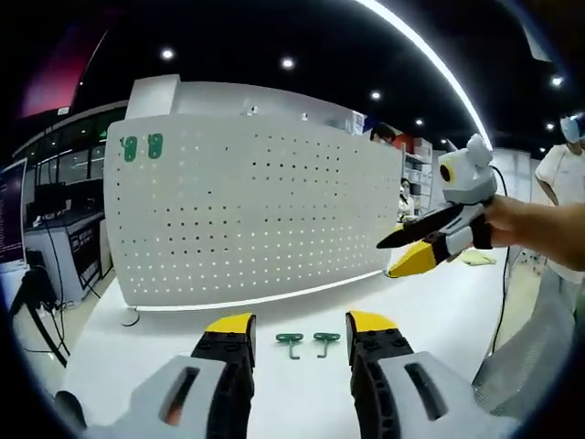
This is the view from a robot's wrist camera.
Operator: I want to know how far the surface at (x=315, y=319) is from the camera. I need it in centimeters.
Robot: 33.7
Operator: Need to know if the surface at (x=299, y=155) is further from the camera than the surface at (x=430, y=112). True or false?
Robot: False.
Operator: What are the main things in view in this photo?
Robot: A perforated white board, a white table, green pieces, gripper jaws with yellow tips, and a person's arm holding another gripper device.
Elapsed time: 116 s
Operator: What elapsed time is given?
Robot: The elapsed time is 116 s.
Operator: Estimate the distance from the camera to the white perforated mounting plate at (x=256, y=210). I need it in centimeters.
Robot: 34.5
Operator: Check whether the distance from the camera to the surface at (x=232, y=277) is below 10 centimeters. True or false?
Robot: False.
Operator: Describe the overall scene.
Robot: A large white perforated board stands on a white table in an indoor room with a dark ceiling and bright lights. Small green pieces are on the board and on the table, and gripper jaws reach in from the bottom. On the right, a person's hand holds a white and black device with a yellow tip.
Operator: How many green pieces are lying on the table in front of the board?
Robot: Two green pieces are lying on the table.
